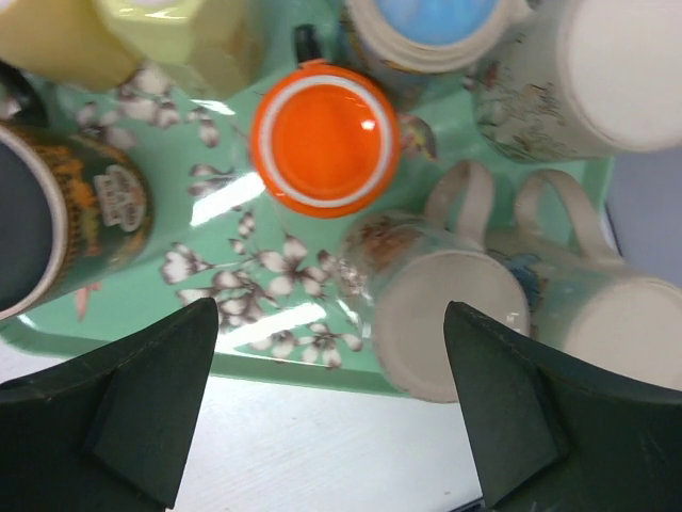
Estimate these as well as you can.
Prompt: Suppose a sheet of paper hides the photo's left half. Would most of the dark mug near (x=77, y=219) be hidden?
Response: yes

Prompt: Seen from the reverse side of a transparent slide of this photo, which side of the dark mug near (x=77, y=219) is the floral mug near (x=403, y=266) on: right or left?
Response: left

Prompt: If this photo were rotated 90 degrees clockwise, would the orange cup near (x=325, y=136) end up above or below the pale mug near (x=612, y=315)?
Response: above

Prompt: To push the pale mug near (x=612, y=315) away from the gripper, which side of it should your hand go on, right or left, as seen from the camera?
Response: left

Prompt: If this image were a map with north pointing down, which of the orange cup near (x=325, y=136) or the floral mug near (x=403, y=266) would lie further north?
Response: the floral mug

